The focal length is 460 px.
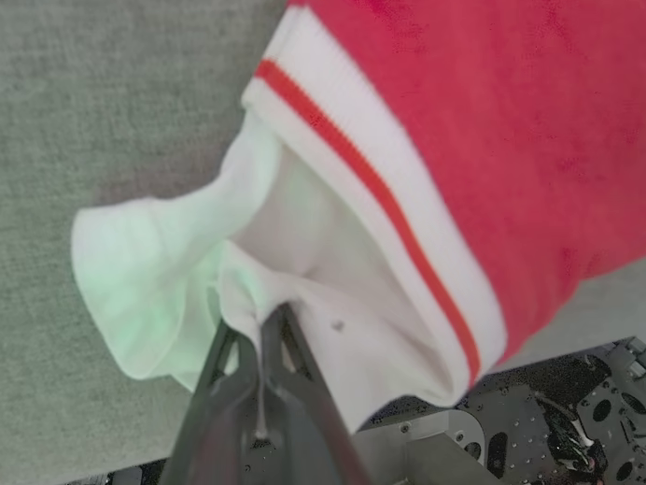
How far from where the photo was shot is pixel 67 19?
0.077 metres

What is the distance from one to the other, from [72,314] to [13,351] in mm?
17

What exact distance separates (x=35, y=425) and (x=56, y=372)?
1.8 cm

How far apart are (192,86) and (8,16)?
0.115 feet

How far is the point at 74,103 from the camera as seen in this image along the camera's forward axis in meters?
0.083

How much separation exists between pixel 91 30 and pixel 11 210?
4.0 centimetres

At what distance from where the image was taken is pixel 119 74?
0.084 metres

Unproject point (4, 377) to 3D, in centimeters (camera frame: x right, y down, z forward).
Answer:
(-7.7, 3.3, 10.1)

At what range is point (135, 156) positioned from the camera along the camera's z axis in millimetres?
92

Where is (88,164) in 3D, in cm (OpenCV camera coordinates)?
(-4.8, -1.6, 8.9)

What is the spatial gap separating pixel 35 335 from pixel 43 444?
3.6 cm

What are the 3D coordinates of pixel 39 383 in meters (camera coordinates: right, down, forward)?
(-0.070, 0.035, 0.105)

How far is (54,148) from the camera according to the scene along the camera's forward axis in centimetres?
8.5

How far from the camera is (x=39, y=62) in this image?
0.078 meters

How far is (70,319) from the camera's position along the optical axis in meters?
0.101

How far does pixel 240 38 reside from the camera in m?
0.092

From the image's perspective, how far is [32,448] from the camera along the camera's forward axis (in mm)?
112
